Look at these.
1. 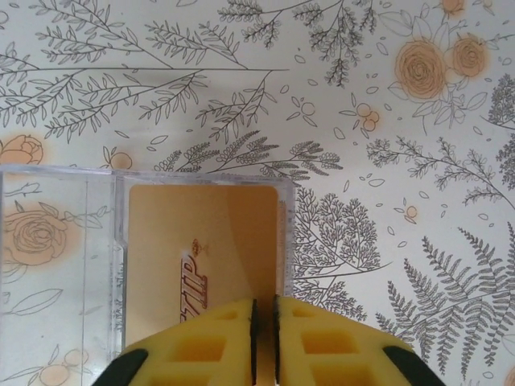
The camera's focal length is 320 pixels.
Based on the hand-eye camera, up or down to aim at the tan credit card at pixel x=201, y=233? Up.
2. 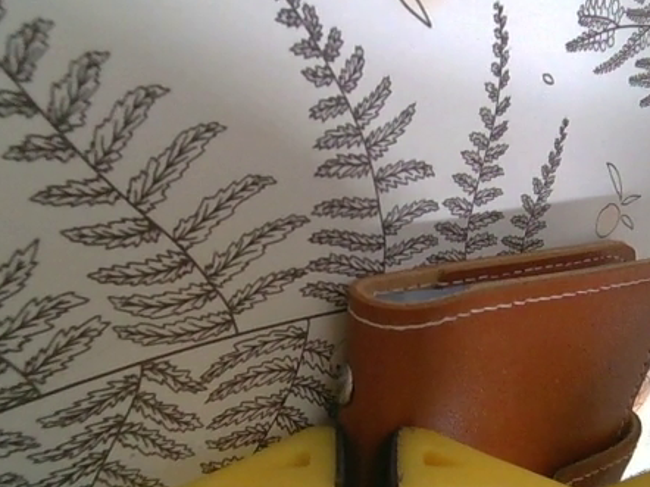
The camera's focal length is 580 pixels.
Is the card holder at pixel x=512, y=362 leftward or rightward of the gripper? Right.
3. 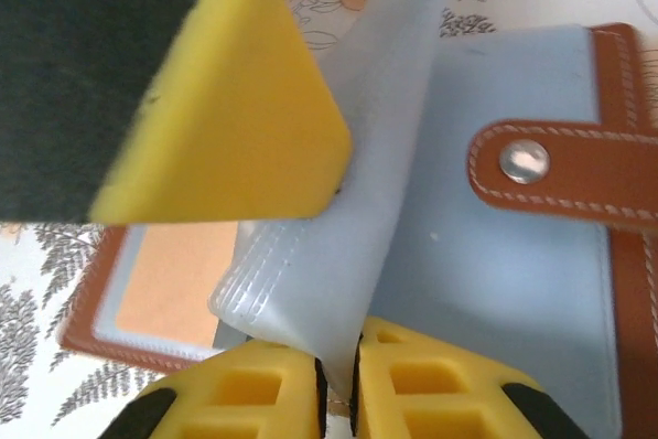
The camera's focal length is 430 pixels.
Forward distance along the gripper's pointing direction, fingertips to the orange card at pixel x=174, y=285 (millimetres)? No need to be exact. Around 32 millimeters.
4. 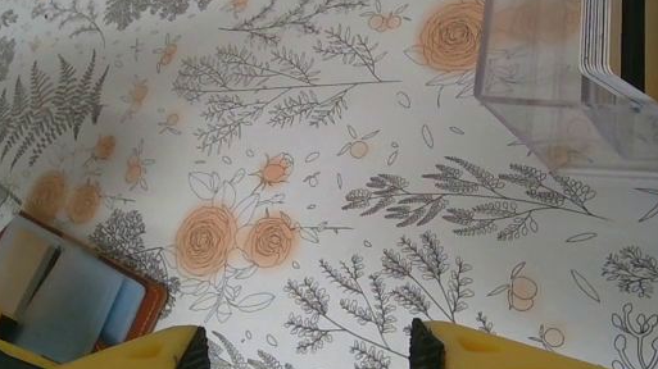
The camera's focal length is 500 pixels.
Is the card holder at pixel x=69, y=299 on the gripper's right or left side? Left.
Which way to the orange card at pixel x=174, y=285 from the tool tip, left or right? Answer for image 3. Left.
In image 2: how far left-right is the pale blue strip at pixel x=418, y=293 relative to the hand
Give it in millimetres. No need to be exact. 8 millimeters right.
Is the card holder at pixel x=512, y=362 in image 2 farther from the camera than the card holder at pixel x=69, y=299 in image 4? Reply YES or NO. NO.
